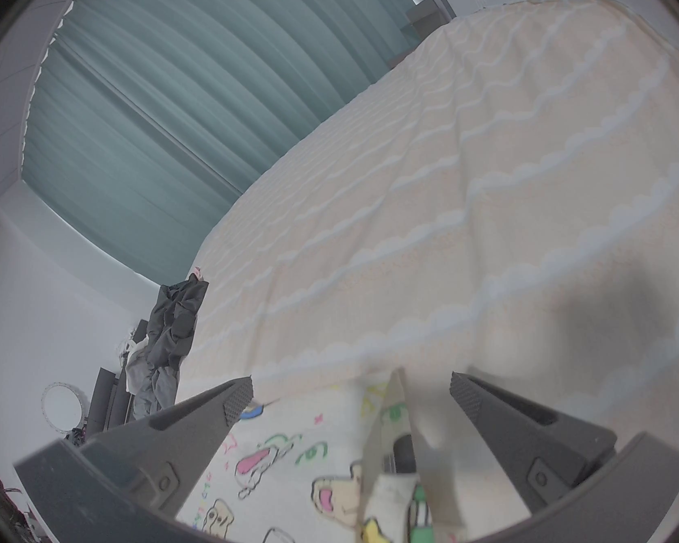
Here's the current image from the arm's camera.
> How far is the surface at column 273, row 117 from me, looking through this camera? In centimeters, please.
about 112.4 centimeters
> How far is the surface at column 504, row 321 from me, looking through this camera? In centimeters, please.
about 9.3 centimeters
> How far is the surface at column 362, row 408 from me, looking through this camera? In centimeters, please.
about 10.6 centimeters
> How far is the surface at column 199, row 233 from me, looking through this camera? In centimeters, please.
about 163.7 centimeters
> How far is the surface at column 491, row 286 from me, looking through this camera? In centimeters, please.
about 10.6 centimeters
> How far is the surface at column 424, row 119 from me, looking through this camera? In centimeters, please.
about 26.4 centimeters
